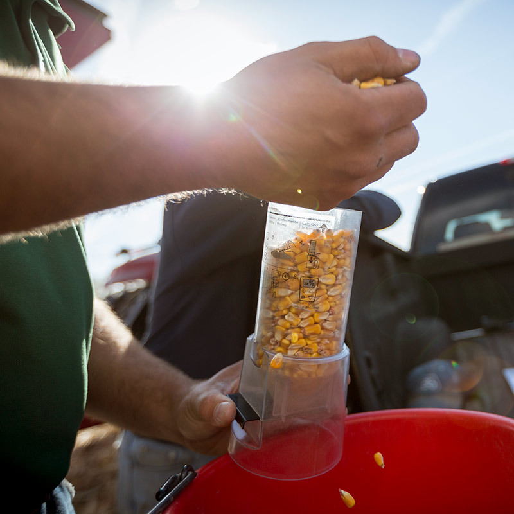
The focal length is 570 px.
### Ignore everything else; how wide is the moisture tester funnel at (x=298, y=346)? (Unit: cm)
Best guess: 8.3 cm.

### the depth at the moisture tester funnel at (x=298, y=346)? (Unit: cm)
About 45.9 cm.

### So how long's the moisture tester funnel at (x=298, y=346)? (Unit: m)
0.220 m, roughly.

